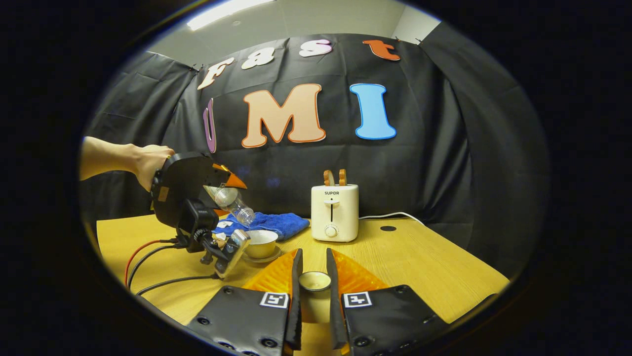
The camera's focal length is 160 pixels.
Query: Give three numbers, x, y, z, in centimeters: the position of the white toaster relative to the camera, with axes x forward, y right, z up.
Result: 39.7, 4.7, -4.7
